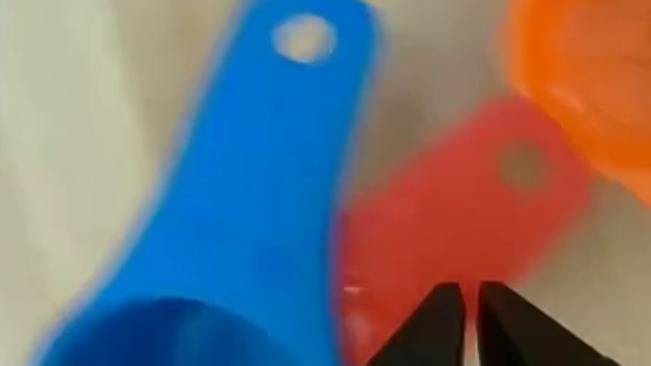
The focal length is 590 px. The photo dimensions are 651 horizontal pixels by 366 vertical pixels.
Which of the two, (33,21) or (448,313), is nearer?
(448,313)

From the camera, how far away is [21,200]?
0.199m

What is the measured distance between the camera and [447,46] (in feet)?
0.497

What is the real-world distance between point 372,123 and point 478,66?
3.2cm

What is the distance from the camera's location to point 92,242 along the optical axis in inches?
7.58

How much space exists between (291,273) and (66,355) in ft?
0.179

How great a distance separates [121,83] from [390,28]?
8.1 cm

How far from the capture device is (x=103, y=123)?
0.613 ft

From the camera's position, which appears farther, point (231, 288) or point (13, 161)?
point (13, 161)

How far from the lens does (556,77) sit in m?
0.128

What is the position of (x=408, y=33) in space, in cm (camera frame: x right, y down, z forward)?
(2.2, -3.9, 15.4)

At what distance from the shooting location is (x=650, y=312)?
0.140 metres

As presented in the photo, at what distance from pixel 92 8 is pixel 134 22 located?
1.4 centimetres

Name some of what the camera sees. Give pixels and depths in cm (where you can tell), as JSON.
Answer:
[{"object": "light blue cup", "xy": [207, 244], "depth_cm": 12.0}, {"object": "red cup", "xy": [454, 207]}]

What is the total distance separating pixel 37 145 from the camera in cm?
19.5

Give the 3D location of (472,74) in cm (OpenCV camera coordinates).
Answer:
(3.8, -2.8, 15.0)

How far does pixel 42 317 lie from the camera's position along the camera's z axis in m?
0.202

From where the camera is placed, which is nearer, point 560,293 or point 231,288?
point 231,288
